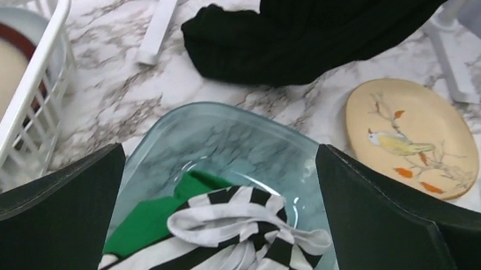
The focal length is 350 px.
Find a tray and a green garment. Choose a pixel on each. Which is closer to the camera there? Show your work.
Tray: at (223, 140), depth ≈ 48.4 cm
Green garment: at (144, 227), depth ≈ 34.1 cm
Comparison: 34.1 < 48.4
Answer: green garment
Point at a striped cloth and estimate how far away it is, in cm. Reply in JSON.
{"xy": [230, 259], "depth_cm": 30.5}
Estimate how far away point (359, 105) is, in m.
0.525
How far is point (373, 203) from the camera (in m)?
0.091
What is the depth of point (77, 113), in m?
0.480
